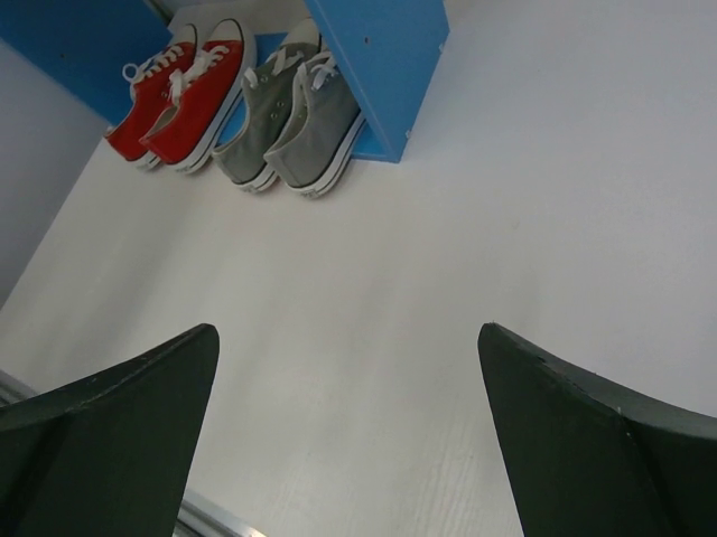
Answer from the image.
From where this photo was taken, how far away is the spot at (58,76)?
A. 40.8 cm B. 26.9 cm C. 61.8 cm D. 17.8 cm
C
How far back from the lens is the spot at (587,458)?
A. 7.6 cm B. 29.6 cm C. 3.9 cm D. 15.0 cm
A
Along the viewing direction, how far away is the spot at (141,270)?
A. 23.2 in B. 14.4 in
A
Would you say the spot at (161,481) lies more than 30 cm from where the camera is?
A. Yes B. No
B
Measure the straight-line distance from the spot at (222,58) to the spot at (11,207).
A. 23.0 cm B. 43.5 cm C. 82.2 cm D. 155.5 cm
B
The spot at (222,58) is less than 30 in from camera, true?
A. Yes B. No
A
